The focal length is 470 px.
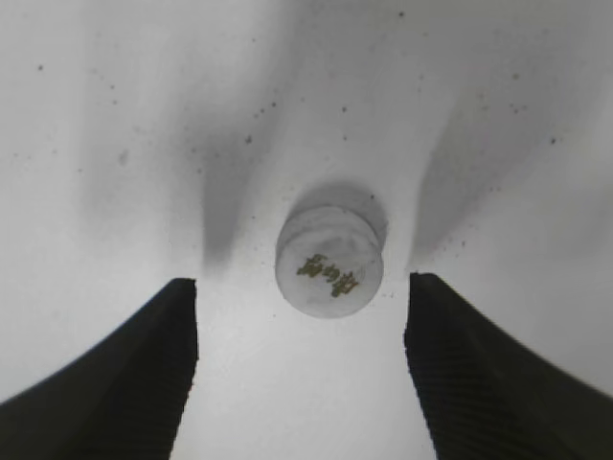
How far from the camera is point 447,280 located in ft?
0.46

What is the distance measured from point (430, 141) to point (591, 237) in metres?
0.06

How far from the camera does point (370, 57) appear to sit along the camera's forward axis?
11.4cm

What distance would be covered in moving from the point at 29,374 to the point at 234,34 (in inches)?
5.10

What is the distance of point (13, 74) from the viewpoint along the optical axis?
0.12 metres

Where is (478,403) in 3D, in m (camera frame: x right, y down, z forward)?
(0.028, 0.031, 0.077)

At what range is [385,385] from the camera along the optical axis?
0.513 ft

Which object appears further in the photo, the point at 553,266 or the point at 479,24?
the point at 553,266

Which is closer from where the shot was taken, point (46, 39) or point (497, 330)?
point (497, 330)

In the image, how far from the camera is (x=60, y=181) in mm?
128

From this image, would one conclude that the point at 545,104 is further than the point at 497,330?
Yes

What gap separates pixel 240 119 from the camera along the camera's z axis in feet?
0.40

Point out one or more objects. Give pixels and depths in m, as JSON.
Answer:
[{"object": "white cap", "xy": [330, 260], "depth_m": 0.124}]

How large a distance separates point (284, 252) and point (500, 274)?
0.06 m

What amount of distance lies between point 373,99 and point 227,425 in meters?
0.12

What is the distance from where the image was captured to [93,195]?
0.13 metres

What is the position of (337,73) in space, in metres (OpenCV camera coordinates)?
(0.007, -0.034, 0.115)

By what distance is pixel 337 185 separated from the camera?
0.13 meters
